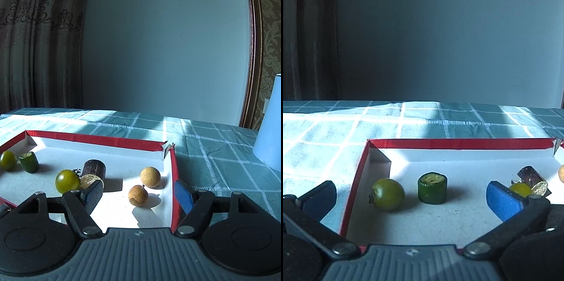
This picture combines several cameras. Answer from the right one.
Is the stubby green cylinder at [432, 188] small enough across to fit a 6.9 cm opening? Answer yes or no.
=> Yes
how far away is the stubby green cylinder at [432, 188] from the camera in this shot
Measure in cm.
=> 23.6
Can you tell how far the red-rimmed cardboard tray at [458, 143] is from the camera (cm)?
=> 33.3
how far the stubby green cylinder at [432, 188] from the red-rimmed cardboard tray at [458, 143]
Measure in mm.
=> 114
